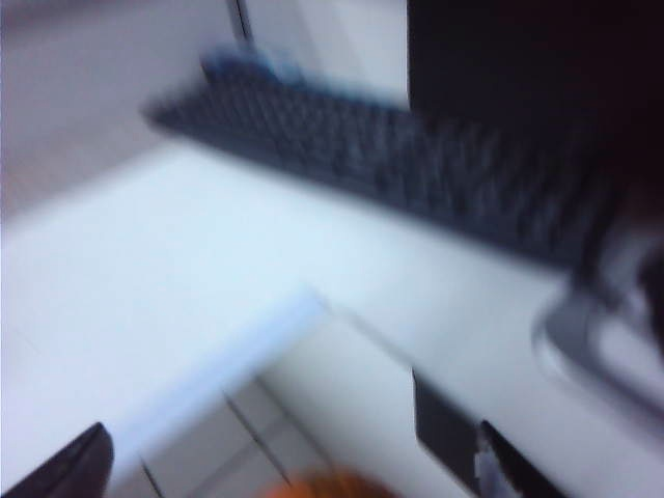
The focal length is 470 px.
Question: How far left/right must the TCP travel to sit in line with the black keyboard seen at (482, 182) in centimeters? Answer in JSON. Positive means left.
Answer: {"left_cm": -10.4}

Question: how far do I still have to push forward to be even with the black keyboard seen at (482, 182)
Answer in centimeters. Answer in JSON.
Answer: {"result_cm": 24.2}

